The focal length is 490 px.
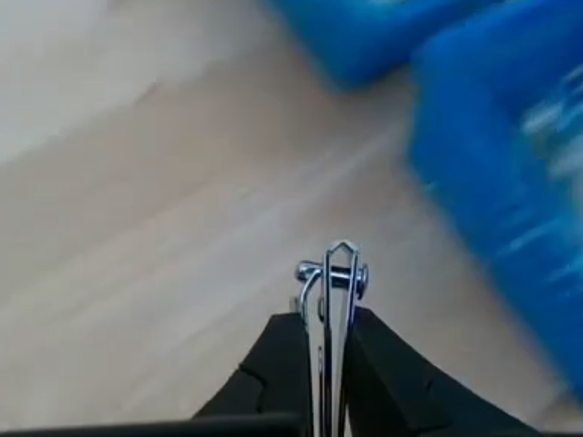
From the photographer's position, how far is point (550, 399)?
18.1 centimetres

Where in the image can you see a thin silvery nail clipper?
(331, 276)

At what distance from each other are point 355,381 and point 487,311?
12.6cm

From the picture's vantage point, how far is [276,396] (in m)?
0.066

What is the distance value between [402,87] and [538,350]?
0.124 meters

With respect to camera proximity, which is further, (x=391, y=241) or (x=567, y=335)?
(x=391, y=241)

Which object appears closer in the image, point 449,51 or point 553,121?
point 449,51

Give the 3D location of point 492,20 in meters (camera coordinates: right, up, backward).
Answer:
(0.068, 0.067, -0.171)

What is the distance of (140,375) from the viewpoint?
0.533ft

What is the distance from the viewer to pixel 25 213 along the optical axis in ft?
0.578

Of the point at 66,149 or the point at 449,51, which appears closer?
the point at 449,51

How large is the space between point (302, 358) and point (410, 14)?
130 mm

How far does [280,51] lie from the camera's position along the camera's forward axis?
221mm

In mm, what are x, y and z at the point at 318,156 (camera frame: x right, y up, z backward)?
(11, 25, -205)

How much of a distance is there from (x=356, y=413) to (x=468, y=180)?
0.380ft

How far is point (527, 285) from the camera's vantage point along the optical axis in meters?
0.176

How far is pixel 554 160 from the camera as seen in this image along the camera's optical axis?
0.217 metres

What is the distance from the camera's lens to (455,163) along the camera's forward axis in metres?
0.178
